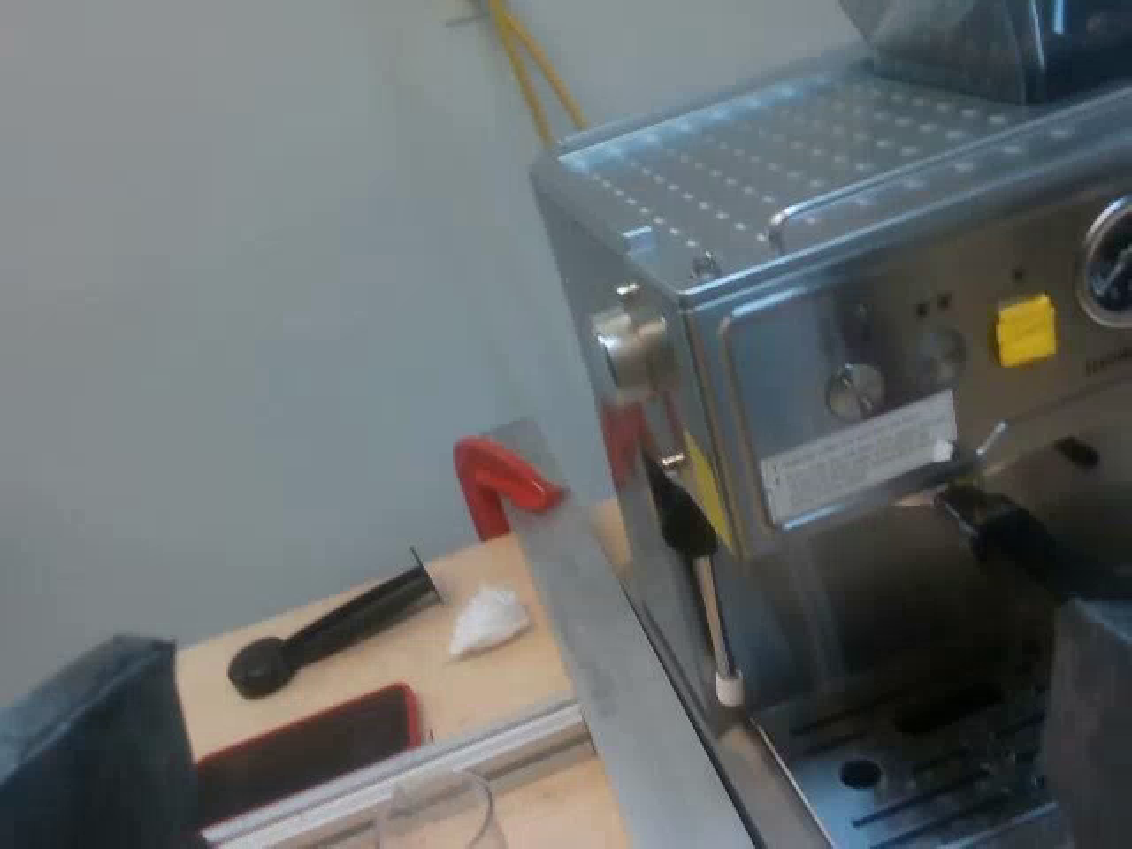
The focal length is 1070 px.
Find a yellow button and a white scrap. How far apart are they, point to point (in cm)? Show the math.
Yellow button: pixel (1026, 329), depth ≈ 34.8 cm
White scrap: pixel (487, 619), depth ≈ 72.6 cm
Difference in the image plane ≈ 25.7 cm
Depth difference = 72.6 - 34.8 = 37.8 cm
Distance = √(difference in the image plane² + depth difference²) = √(25.7² + 37.8²) = 45.7 cm
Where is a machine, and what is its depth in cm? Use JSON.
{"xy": [849, 319], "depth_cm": 33.4}
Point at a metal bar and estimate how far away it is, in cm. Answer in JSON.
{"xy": [575, 602], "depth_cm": 67.5}
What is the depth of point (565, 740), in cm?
61.7
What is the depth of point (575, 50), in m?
1.115
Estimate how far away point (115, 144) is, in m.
1.009
